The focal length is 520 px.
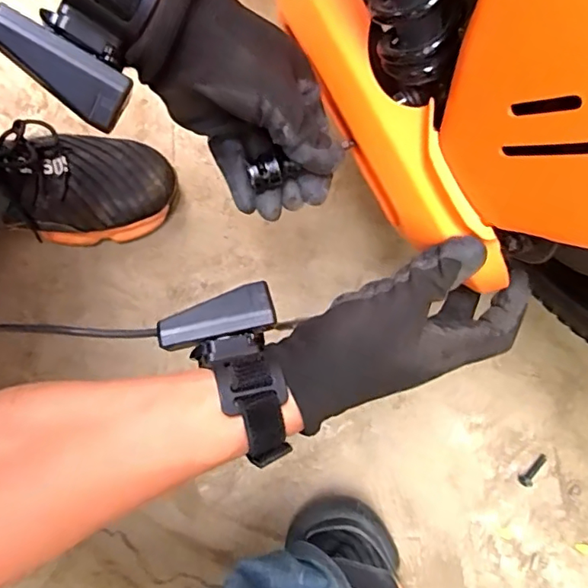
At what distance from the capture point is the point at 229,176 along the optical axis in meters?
0.349

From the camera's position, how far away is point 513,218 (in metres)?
0.260

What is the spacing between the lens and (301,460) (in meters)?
0.466

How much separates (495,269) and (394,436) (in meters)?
0.229

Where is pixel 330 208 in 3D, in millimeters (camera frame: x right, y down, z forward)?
(37, -86, 528)

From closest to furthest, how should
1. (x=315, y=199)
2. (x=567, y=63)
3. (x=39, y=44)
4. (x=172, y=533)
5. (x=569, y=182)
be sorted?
(x=567, y=63) < (x=569, y=182) < (x=39, y=44) < (x=315, y=199) < (x=172, y=533)

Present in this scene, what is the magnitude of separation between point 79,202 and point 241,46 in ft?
0.836

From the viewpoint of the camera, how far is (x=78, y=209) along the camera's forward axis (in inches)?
18.18

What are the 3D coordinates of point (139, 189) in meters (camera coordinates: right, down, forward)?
(-0.141, -0.096, 0.478)

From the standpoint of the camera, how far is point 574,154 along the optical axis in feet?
0.694

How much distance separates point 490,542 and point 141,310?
0.386m

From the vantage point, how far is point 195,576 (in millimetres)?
452

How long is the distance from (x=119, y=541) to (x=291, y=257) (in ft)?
0.990

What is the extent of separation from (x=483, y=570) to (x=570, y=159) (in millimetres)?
390

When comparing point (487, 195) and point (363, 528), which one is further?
point (363, 528)

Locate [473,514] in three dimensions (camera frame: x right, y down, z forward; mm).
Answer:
(161, 198, 470)

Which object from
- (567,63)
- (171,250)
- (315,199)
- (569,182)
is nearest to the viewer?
(567,63)

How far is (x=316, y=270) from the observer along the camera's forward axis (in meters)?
0.524

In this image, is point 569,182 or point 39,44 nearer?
point 569,182

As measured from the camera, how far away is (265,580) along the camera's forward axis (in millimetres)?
350

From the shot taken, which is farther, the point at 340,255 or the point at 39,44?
the point at 340,255

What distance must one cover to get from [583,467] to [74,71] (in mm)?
513

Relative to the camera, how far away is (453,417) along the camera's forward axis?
0.485m
